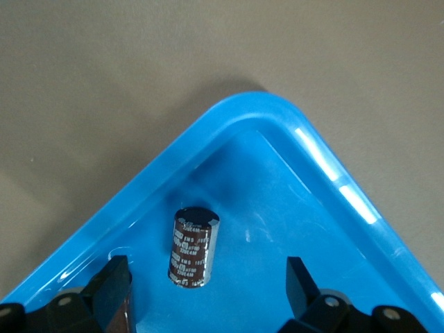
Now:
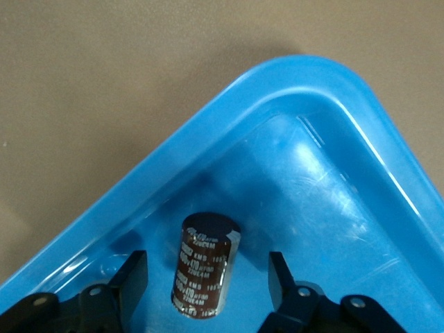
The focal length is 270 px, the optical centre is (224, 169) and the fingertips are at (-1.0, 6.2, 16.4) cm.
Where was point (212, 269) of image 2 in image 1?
[198, 248]
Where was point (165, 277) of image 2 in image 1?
[162, 260]
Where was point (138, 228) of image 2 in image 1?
[140, 221]
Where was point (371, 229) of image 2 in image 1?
[321, 214]
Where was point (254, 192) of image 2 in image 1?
[229, 189]
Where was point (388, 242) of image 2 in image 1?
[336, 225]
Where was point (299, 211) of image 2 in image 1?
[265, 203]
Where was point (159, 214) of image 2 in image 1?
[157, 209]
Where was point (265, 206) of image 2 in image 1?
[238, 200]
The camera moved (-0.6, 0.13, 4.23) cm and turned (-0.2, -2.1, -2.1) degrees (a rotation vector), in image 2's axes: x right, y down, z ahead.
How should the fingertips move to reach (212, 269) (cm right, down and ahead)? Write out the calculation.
In image 1: (198, 248)
Lens distortion: small
With the camera's turn undone = (198, 248) rotated by (0.2, 2.1, 2.1) degrees = (205, 246)
Shift in y = 246 - 269 = -23 px
Pixels from centre = 246 - 169 = 77 px
Depth = (focal length · move down - pixels from centre · move ahead) / shift = (270 · 0.13 - 77 · 4.23) / (-23) = (35.1 - 325.71) / (-23) = -290.61 / (-23) = 12.6 cm
Right of the camera = (x - centre x) · depth / focal length = (212 - 224) · 12.6 / 270 = -0.6 cm
Down from the camera = (y - centre y) · depth / focal length = (269 - 169) · 12.6 / 270 = 4.7 cm
From the fingertips = (right, down, depth) - fingertips = (-0.6, 4.7, 12.6) - (-1.0, 6.2, 16.4) = (0.4, -1.5, -3.8) cm
Between the fingers? no
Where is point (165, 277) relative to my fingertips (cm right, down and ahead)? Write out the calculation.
In image 1: (162, 260)
Lens distortion: small
With the camera's turn undone = (162, 260) rotated by (0.2, 2.1, 2.1) degrees = (169, 256)
Shift in y = 256 - 277 = -21 px
Pixels from centre = 256 - 169 = 87 px
Depth = (focal length · move down - pixels from centre · move ahead) / shift = (270 · 0.13 - 87 · 4.23) / (-21) = (35.1 - 368.01) / (-21) = -332.91 / (-21) = 15.9 cm
Right of the camera = (x - centre x) · depth / focal length = (165 - 224) · 15.9 / 270 = -3.5 cm
Down from the camera = (y - centre y) · depth / focal length = (277 - 169) · 15.9 / 270 = 6.4 cm
From the fingertips = (right, down, depth) - fingertips = (-3.5, 6.4, 15.9) - (-1.0, 6.2, 16.4) = (-2.5, 0.2, -0.5) cm
Between the fingers? maybe
